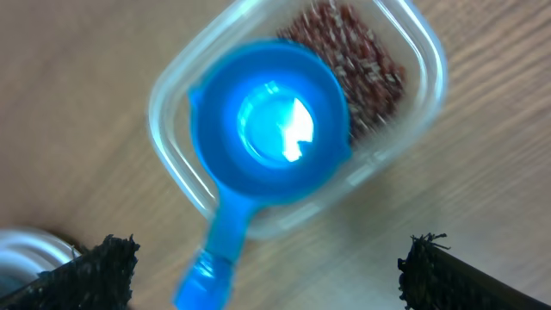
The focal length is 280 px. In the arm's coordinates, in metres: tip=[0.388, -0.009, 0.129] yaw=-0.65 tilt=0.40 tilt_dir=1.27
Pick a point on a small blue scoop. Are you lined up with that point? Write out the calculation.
Small blue scoop: at (270, 111)
Spot straight below the gripper: (297, 187)
Offset right in the picture ≈ -0.015 m
Offset up in the picture ≈ 0.058 m
Picture right, in the arm's axes = (cos(yaw), sin(yaw)) = (cos(-0.65), sin(-0.65)) = (0.796, -0.605)
Picture up, in the arm's axes = (-sin(yaw), cos(yaw)) = (0.605, 0.796)
Move = offset right × picture right + offset up × picture up = -0.015 × (0.796, -0.605) + 0.058 × (0.605, 0.796) = (0.023, 0.055) m
New position = tip + move = (0.388, -0.009) + (0.023, 0.055) = (0.411, 0.046) m
Distance to move = √(0.023² + 0.055²) = 0.060 m
Lined up (within 0.02 m)? 0.060 ≥ 0.02, so no
